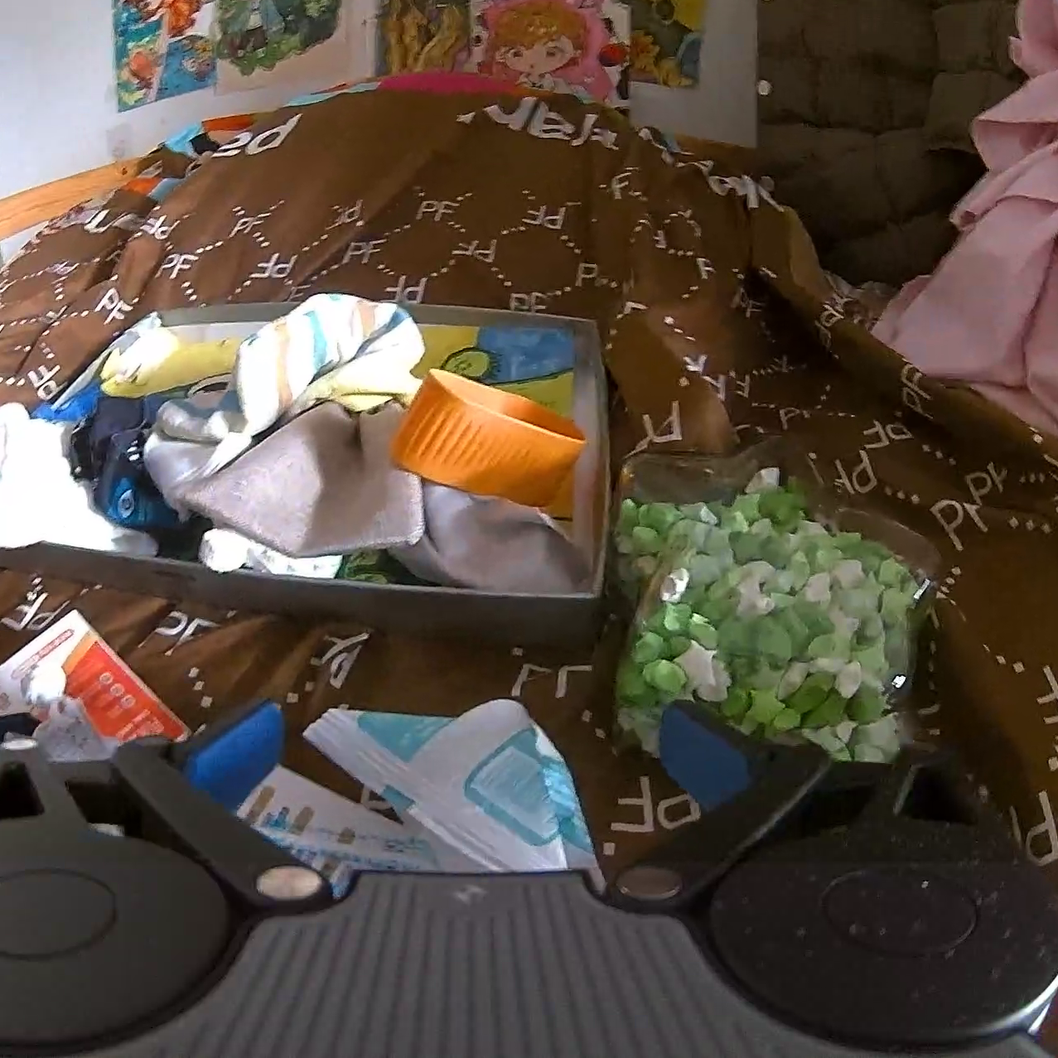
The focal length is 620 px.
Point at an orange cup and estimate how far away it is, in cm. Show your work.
Position in the image: (469, 435)
Edge pixels: (474, 493), (506, 392)
Apparent span = sqrt((506 - 474)**2 + (493 - 392)**2) = 106 px
Physical span ~ 4.8 cm
Depth = focal length * physical span / apparent span = 620 * 4.8 / 106 = 28.1 cm
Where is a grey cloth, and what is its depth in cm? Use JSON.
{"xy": [321, 487], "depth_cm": 28.0}
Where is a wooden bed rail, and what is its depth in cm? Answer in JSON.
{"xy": [8, 218], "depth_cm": 55.0}
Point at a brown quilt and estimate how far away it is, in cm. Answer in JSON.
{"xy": [478, 200], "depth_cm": 48.5}
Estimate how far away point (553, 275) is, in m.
0.45
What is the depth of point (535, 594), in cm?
23.4
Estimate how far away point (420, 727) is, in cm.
15.4
